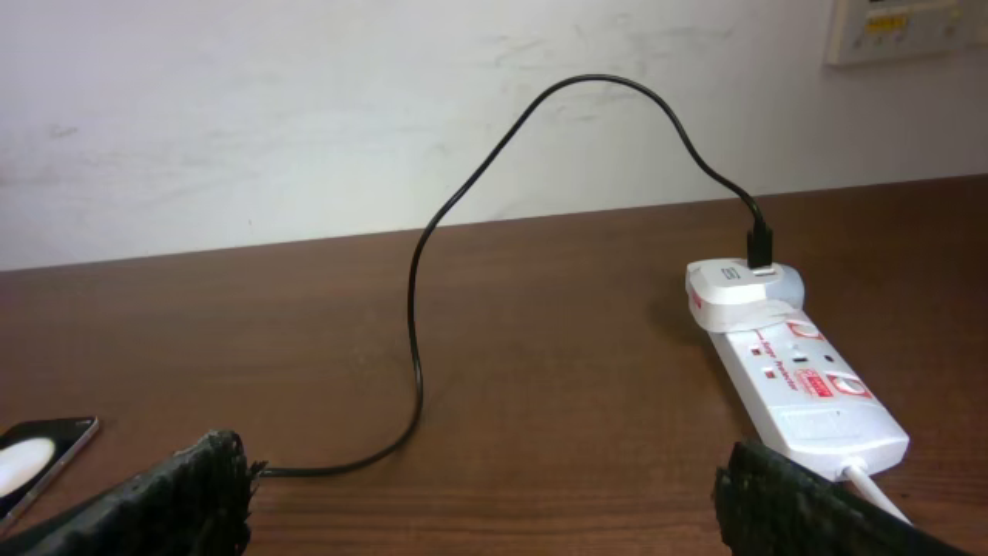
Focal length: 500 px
- d(the phone at (x=42, y=445), the white elongated power strip at (x=825, y=423)): 51.5 cm
- the phone depth estimate: 36.0 cm
- the white elongated power strip - width: 10.5 cm
